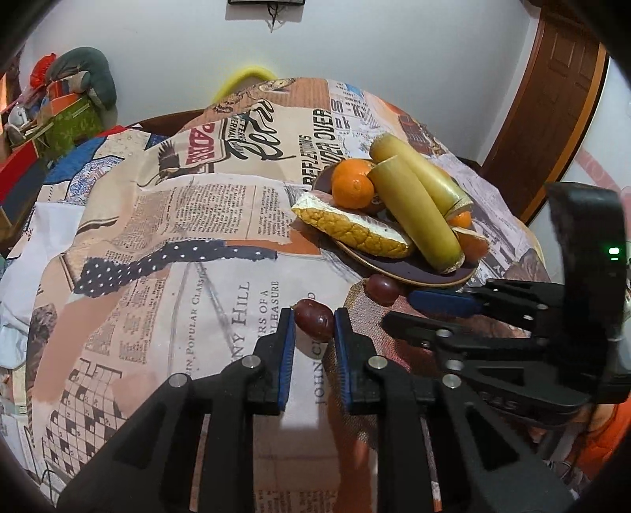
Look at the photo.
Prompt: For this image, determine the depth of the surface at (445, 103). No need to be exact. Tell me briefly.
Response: The distance from the camera to the surface at (445, 103) is 56 inches.

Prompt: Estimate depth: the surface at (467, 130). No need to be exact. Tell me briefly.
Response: The camera sees the surface at (467, 130) at a depth of 65 inches.

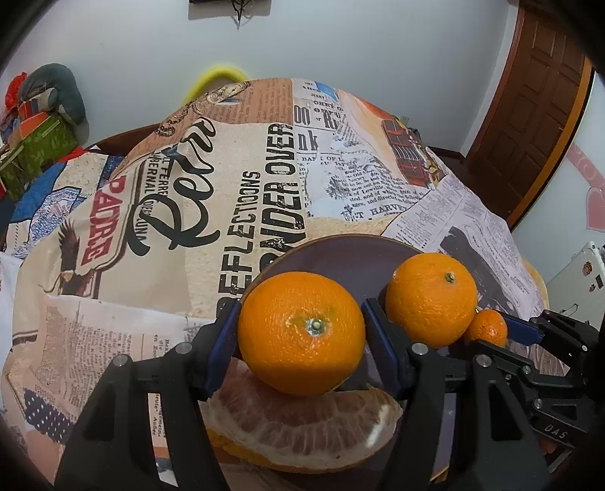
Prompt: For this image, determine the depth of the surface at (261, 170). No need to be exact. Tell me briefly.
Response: The distance from the camera to the surface at (261, 170) is 12 inches.

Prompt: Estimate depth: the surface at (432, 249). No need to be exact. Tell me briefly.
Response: The camera sees the surface at (432, 249) at a depth of 8 inches.

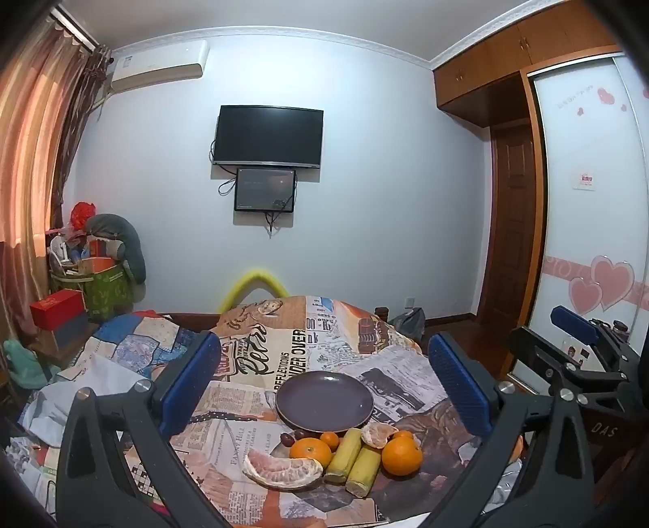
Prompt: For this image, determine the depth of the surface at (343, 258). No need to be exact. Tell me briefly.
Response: The distance from the camera to the surface at (343, 258) is 73 inches.

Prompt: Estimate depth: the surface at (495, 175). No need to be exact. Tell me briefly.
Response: The camera sees the surface at (495, 175) at a depth of 76 inches.

